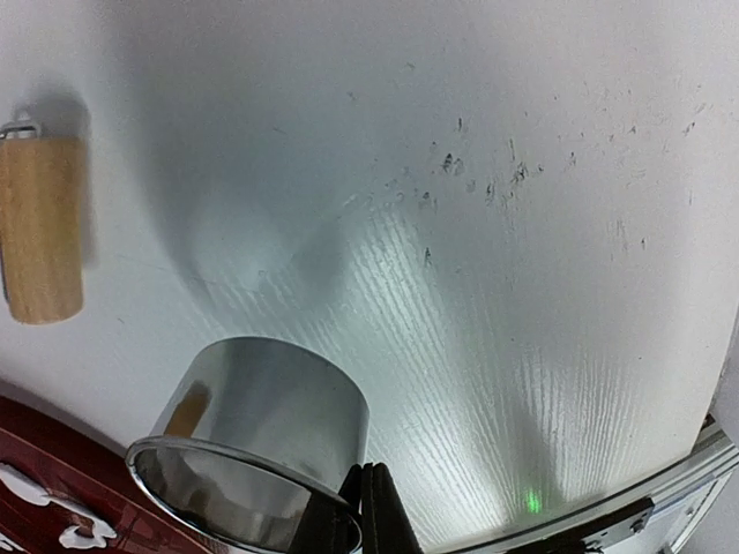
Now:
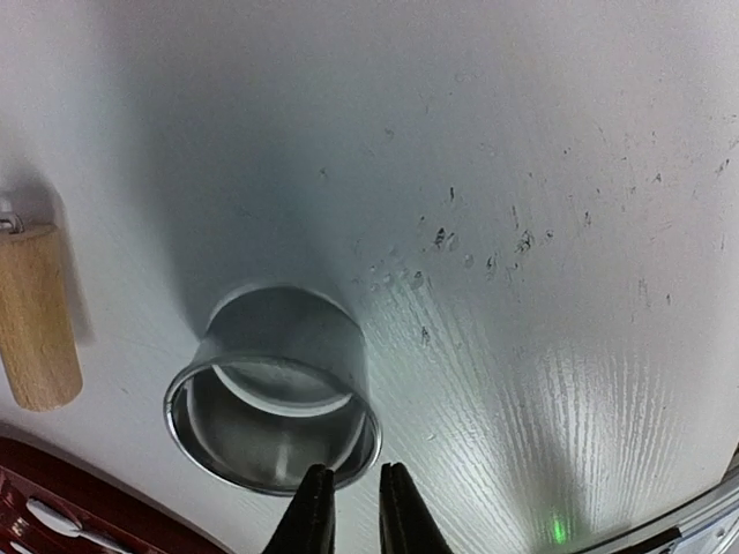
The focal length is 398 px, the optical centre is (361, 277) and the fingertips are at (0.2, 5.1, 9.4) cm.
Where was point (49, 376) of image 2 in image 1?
[53, 284]
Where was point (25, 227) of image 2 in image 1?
[50, 135]
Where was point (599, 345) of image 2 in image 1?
[581, 284]
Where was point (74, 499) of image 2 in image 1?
[51, 450]
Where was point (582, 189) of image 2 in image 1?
[569, 132]
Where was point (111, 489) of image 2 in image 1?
[84, 438]
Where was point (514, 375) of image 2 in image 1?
[505, 308]
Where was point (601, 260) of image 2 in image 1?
[584, 198]
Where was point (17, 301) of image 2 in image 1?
[35, 200]
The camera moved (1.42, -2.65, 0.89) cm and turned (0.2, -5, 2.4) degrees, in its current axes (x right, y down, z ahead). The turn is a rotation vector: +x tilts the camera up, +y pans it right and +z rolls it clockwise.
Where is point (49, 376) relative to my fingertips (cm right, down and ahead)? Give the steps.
Match in image 1: (53, 284)
Lens distortion: too large to triangulate
Depth ≈ 10.3 cm
Right of the camera ≈ -10.5 cm
Down from the camera ≈ 3.3 cm
Offset = (right, down, depth) - fingertips = (-10.5, 3.3, 10.3) - (0.2, 5.1, 9.4) = (-10.7, -1.8, 0.9) cm
Would closing now pinch that exact spot? no
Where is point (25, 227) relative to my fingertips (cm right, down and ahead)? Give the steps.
Match in image 1: (50, 135)
Lens distortion: too large to triangulate
Depth ≈ 10.9 cm
Right of the camera ≈ -12.3 cm
Down from the camera ≈ -1.8 cm
Offset = (right, down, depth) - fingertips = (-12.3, -1.8, 10.9) - (0.2, 5.1, 9.4) = (-12.5, -6.9, 1.5) cm
Would closing now pinch that exact spot? no
